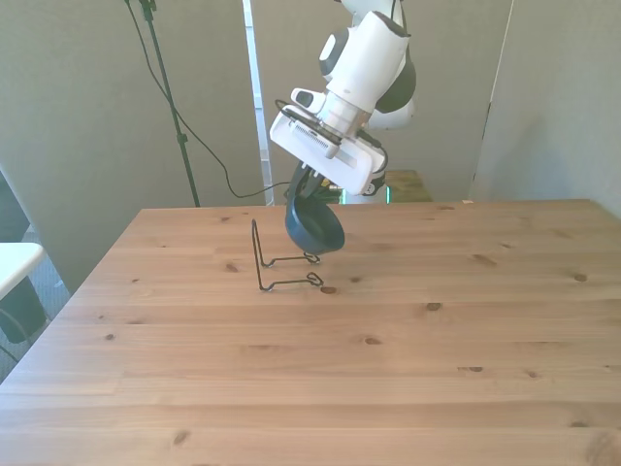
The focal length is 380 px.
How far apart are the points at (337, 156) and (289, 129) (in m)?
0.100
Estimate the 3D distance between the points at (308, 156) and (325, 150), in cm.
3.4
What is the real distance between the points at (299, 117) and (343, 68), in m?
0.111
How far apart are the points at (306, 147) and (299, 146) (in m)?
0.013
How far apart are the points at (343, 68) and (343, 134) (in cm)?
9.9
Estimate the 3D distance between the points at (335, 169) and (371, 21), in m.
0.222
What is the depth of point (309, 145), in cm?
64.9
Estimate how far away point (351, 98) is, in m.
0.581
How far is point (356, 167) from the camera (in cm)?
62.1
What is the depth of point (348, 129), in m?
0.603
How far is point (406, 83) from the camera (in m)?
0.665
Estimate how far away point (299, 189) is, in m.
0.680
